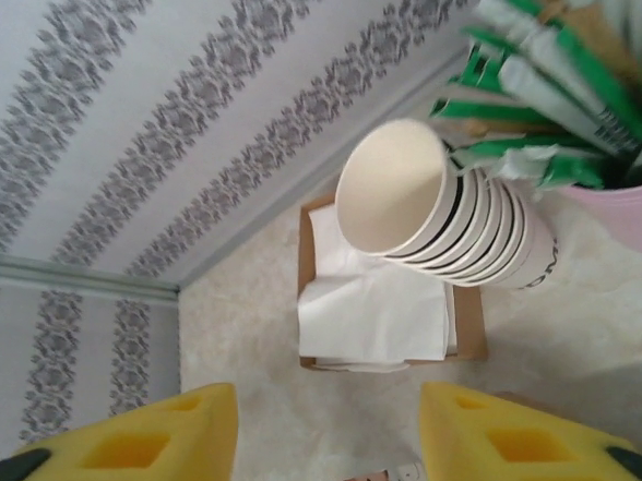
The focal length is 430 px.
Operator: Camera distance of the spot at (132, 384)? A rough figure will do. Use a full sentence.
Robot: The distance from the camera to the spot at (132, 384) is 32in.
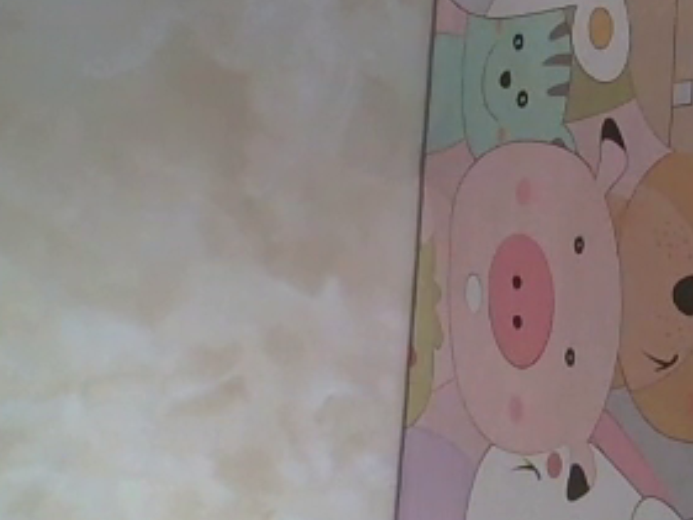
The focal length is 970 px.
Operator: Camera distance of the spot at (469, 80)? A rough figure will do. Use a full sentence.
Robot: The distance from the camera to the spot at (469, 80) is 9in.
